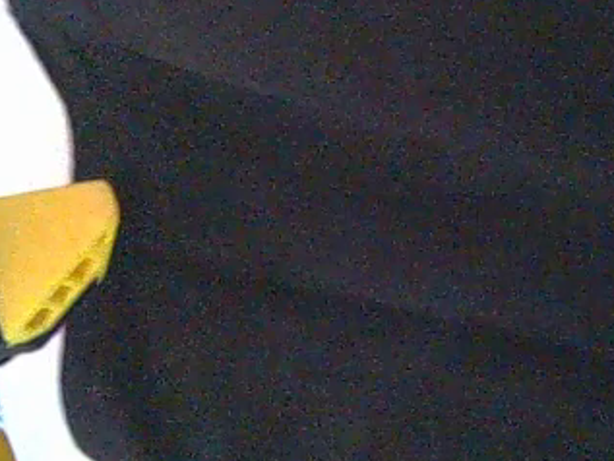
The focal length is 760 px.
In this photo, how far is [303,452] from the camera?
0.224 metres

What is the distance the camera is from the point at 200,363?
26.6 cm

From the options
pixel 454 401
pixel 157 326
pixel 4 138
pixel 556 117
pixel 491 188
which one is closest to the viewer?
pixel 556 117

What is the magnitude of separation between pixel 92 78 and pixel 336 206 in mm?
145

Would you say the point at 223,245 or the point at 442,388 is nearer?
the point at 442,388

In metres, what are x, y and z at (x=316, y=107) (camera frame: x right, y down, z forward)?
(0.003, -0.030, 0.181)

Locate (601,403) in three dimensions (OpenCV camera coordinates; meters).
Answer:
(0.055, 0.033, 0.140)

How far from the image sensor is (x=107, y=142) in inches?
11.62

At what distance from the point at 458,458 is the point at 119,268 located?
0.172 m

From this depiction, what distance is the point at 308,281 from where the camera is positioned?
21.0cm

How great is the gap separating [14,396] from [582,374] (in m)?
0.541

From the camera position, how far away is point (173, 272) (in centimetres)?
27.4

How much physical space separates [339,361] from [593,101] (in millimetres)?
110

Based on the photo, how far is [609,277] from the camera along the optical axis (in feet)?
0.435

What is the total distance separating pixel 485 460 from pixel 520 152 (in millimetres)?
72

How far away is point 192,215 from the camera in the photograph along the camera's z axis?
254 millimetres

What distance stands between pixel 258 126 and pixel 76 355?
0.583ft

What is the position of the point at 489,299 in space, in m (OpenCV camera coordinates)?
(0.038, 0.014, 0.157)

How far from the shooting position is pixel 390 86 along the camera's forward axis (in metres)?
0.153

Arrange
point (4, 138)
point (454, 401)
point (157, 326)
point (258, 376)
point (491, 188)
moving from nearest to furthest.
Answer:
1. point (491, 188)
2. point (454, 401)
3. point (258, 376)
4. point (157, 326)
5. point (4, 138)

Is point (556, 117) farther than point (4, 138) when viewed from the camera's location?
No

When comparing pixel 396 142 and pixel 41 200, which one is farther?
pixel 41 200

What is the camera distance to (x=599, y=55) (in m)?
0.116
